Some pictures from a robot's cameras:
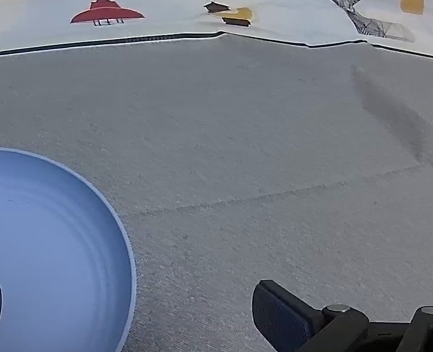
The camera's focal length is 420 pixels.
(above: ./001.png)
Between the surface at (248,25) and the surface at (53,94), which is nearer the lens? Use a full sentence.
Weighing the surface at (53,94) against the surface at (248,25) for camera distance, the nearer is the surface at (53,94).
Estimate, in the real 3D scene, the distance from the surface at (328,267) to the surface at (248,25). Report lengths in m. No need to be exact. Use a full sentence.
The surface at (328,267) and the surface at (248,25) sit about 0.29 metres from each other.
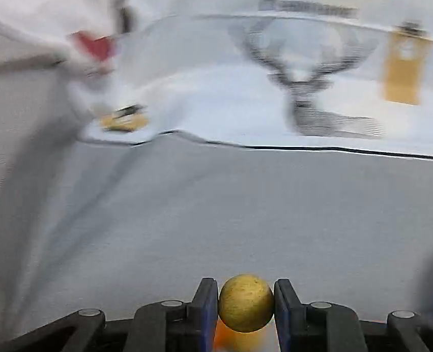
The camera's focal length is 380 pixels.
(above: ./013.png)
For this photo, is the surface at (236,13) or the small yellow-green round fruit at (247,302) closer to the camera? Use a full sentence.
Of the surface at (236,13) and the small yellow-green round fruit at (247,302), nearest the camera position is the small yellow-green round fruit at (247,302).
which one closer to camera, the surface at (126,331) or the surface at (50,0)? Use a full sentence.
Between the surface at (126,331) and the surface at (50,0), the one closer to the camera is the surface at (126,331).
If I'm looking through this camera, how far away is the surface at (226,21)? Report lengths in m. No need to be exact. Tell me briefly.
The depth at the surface at (226,21) is 0.48 metres.
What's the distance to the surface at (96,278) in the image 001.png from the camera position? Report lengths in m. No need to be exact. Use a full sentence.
Measured from the camera, the surface at (96,278) in the image 001.png is 0.24 metres away.
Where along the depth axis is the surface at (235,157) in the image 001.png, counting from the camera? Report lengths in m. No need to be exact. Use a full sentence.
The estimated depth of the surface at (235,157) in the image 001.png from the camera is 0.34 metres.
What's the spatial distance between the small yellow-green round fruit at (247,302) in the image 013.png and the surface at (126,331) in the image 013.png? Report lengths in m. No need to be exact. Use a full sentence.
The direct distance between the small yellow-green round fruit at (247,302) in the image 013.png and the surface at (126,331) in the image 013.png works out to 0.05 metres.
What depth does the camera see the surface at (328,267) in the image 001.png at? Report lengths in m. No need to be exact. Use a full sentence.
The camera sees the surface at (328,267) in the image 001.png at a depth of 0.29 metres.
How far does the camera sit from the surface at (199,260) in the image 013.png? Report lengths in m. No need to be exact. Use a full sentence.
From where the picture was taken, the surface at (199,260) in the image 013.png is about 0.31 metres away.
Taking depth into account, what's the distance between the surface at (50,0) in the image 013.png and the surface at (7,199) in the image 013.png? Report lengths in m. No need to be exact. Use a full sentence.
From the surface at (50,0) in the image 013.png to the surface at (7,199) in the image 013.png it is 0.21 metres.
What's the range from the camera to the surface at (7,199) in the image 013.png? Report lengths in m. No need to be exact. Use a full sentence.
From the lens, the surface at (7,199) in the image 013.png is about 0.24 metres away.
